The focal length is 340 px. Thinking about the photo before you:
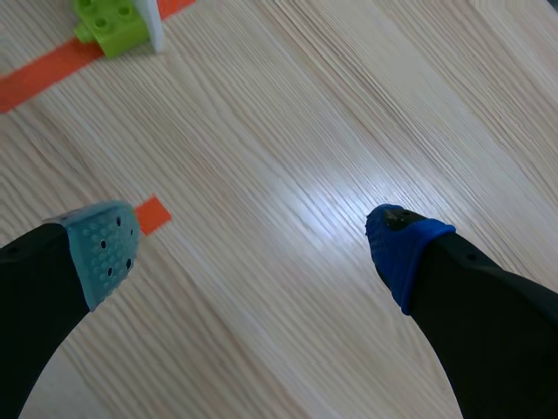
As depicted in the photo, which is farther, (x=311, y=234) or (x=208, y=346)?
(x=311, y=234)

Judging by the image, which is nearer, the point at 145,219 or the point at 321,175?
the point at 145,219

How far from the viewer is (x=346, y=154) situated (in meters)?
0.25

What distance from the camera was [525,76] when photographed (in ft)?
0.98

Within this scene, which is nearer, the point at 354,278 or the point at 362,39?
the point at 354,278

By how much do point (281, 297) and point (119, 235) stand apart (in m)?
0.14

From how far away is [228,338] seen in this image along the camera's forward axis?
21.5 cm

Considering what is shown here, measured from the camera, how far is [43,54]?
0.22 meters

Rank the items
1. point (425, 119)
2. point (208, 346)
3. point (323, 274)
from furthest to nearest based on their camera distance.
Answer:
1. point (425, 119)
2. point (323, 274)
3. point (208, 346)

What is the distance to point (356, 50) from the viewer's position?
270mm

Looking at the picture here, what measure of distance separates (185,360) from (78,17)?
240 millimetres

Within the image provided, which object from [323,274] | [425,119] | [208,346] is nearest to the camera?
[208,346]

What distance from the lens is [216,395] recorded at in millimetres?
208

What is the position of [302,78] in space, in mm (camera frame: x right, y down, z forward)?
(13, -97, 257)

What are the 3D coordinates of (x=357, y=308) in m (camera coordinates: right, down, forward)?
(0.050, 0.069, 0.234)

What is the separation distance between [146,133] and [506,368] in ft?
0.74

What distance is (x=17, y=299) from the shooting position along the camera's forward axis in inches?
2.95

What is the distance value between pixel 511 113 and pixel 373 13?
146mm

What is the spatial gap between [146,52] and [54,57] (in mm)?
59

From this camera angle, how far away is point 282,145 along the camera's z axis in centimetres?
24.5

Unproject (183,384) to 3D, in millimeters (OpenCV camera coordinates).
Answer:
(-61, 107, 206)

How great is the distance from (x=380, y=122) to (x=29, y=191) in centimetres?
24.5

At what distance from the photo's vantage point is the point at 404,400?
22.9 centimetres
